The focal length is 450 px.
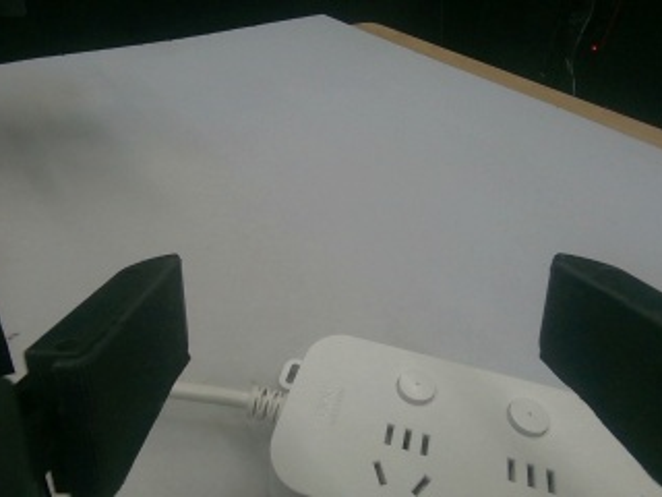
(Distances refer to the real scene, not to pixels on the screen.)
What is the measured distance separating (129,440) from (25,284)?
0.22 meters

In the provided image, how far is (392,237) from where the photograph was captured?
29.1cm

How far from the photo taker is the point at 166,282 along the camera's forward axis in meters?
0.08

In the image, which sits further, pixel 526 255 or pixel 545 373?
pixel 526 255

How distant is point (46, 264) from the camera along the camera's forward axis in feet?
0.82

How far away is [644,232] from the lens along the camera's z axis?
31.5 cm

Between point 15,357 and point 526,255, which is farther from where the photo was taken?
point 526,255

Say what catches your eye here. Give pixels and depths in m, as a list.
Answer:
- strip (458, 425): 0.162 m

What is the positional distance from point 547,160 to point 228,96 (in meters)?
0.30

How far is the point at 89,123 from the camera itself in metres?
0.38

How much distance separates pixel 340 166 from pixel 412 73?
0.25m

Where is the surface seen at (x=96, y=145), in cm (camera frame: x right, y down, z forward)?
(-19.0, -8.3, 35.6)

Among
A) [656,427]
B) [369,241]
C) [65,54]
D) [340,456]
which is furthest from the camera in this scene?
[65,54]

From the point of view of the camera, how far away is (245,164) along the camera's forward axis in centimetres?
34.8

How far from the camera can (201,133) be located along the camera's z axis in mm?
382

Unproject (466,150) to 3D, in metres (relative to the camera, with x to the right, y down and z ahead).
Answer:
(0.117, -0.085, 0.393)

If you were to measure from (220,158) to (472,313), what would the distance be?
222 millimetres

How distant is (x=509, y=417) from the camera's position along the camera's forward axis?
6.53 inches
